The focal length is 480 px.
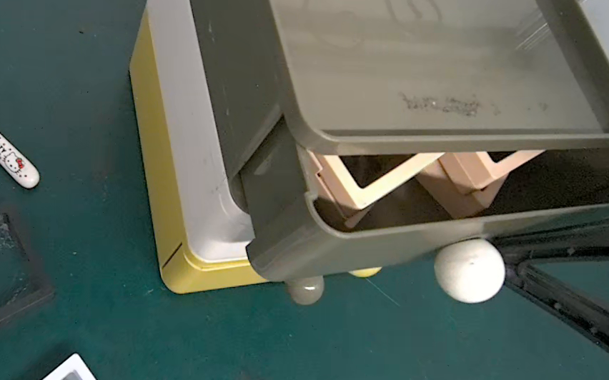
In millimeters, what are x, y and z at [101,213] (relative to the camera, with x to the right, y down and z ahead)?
(-152, 16, 334)

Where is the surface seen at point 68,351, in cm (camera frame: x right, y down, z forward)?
(-15.6, 10.0, 28.8)

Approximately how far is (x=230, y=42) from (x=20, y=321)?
215 millimetres

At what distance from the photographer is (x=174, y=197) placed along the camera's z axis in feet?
1.017

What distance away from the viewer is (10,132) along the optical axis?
1.057ft

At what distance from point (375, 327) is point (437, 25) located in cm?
24.6

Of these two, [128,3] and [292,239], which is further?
[128,3]

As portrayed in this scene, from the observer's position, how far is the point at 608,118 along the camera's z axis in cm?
28.3

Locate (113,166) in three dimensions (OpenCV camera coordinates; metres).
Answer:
(-0.150, -0.017, 0.353)

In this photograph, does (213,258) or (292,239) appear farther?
(213,258)

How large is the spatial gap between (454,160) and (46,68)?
0.304 m

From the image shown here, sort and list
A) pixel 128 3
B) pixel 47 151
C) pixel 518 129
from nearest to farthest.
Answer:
pixel 518 129 < pixel 47 151 < pixel 128 3

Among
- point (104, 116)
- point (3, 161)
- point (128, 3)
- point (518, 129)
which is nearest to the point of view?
point (518, 129)

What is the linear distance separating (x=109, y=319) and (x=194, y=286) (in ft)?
0.209

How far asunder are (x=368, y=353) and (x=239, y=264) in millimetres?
157

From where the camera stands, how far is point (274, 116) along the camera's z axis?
0.193 meters

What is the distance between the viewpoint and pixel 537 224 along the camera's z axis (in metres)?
0.261

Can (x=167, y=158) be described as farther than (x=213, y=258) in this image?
Yes

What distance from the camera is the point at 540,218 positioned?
25.2 centimetres

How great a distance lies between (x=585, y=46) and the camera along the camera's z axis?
0.297m

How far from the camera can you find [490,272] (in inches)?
9.70

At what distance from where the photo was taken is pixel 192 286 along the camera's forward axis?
32.3 cm

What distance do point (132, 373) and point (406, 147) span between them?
22.5cm
